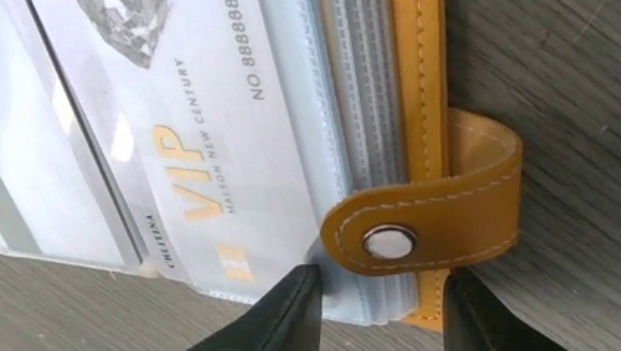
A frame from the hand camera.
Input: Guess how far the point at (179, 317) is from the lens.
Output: Looks like 21.0cm.
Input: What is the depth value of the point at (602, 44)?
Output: The point at (602, 44) sits about 10.3cm away.
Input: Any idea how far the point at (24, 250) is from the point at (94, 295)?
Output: roughly 3.4cm
